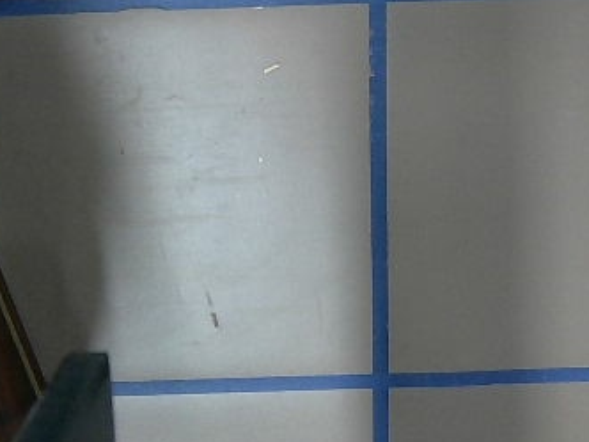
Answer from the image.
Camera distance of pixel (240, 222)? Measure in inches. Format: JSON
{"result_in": 19.3}

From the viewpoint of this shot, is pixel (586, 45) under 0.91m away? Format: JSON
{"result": true}

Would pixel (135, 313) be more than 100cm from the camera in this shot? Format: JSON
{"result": false}

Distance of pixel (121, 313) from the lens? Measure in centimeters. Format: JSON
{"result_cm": 50.5}

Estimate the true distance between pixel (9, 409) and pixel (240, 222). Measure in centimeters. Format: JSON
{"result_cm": 16.4}

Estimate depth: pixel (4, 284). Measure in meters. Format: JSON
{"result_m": 0.494}

